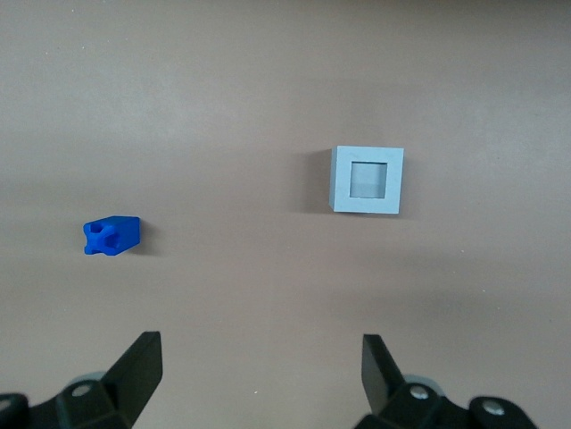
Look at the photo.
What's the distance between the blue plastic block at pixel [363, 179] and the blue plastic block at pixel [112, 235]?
That's roughly 36.8 cm.
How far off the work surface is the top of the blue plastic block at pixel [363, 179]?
Its top is 7.9 cm up.
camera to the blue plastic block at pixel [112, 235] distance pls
Somewhere near 49.5 cm.
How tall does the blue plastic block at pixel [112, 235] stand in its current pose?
It stands 8.9 cm high.
